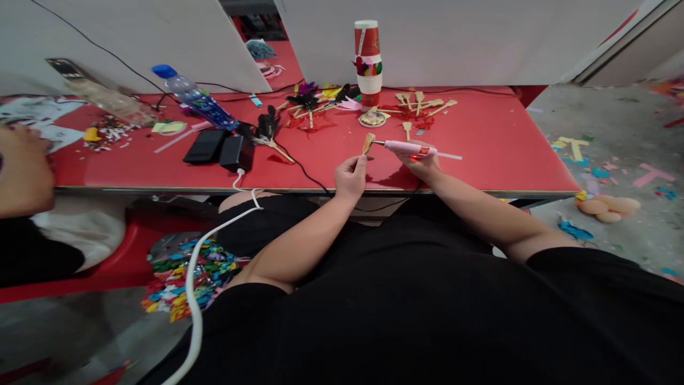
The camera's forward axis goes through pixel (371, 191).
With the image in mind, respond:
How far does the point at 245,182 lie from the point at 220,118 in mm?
298

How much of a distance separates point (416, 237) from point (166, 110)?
1051 millimetres

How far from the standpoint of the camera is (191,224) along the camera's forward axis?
3.354 feet

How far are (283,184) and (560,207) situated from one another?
1704 mm

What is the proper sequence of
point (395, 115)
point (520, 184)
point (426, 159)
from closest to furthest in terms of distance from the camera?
point (426, 159) < point (520, 184) < point (395, 115)

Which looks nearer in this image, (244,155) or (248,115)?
(244,155)

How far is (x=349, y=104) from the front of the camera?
23.35 inches

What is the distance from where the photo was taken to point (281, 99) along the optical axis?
643 millimetres

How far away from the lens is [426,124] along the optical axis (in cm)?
55.2

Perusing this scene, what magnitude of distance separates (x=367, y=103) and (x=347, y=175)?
417 millimetres

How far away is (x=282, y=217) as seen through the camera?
384 mm

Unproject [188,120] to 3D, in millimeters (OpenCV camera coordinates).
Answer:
(-661, -339, 628)

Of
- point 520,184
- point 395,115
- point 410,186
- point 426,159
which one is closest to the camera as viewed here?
point 426,159

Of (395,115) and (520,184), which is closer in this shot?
(520,184)

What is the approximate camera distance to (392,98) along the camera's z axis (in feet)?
2.065

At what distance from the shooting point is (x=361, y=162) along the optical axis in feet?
1.203

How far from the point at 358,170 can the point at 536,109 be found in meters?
2.175

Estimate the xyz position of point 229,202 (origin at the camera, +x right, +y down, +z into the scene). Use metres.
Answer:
(-0.312, 0.031, 0.380)

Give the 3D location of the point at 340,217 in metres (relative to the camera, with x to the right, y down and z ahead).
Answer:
(-0.065, 0.072, 0.361)

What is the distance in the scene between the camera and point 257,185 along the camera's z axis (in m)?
0.459

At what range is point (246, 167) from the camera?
1.552 feet

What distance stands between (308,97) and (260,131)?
10.06 inches
